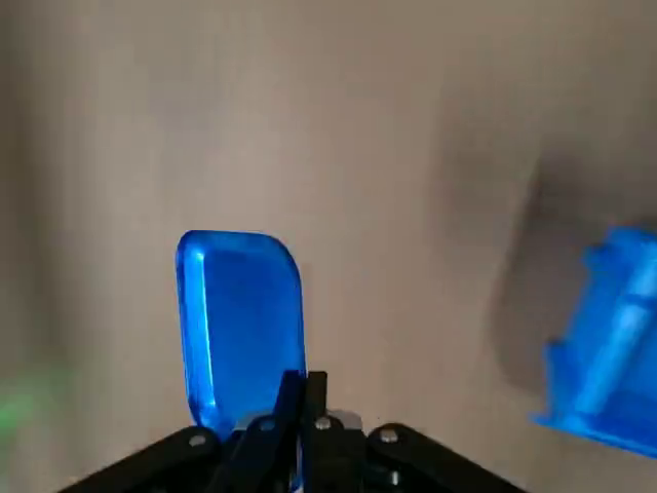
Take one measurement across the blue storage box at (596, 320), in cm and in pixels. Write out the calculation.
Physical size: about 14.4 cm
Edges: (596, 247), (596, 440)
Size in the image = 440 - 247 = 193 px
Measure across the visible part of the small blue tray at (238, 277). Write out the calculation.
Physical size: about 5.1 cm
Edges: (182, 336), (301, 328)
Size in the image = sqrt((301 - 182)^2 + (336 - 328)^2) = 119 px
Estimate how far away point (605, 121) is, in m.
0.271
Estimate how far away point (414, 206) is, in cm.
33.0
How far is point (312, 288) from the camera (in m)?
0.385
